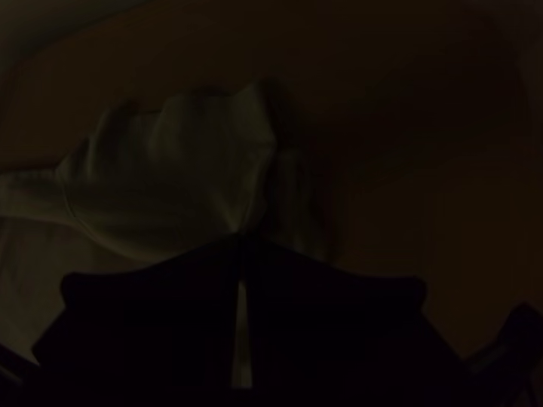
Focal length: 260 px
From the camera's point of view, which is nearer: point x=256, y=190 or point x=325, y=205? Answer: Point x=256, y=190
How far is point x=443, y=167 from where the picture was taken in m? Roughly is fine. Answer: 0.19m
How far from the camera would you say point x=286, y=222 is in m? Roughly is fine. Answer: 0.15m
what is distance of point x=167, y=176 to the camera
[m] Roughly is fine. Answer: 0.16m
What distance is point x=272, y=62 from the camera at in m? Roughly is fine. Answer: 0.20m
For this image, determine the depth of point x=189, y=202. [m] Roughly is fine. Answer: 0.16m
